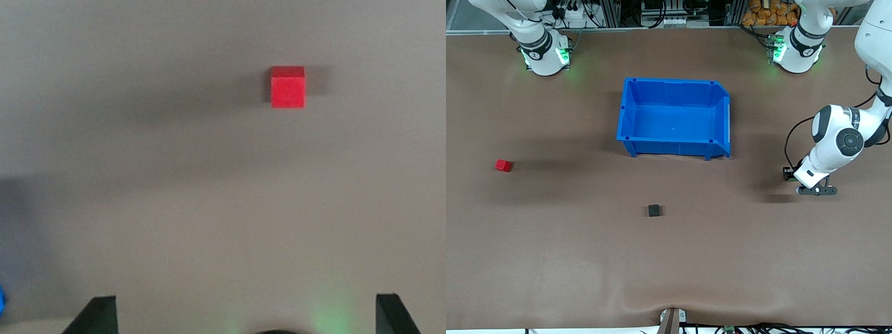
Input: fingers to the red cube at column 287, row 87 how far
(Unit: m) Leave out the unit.
Output: 0.319
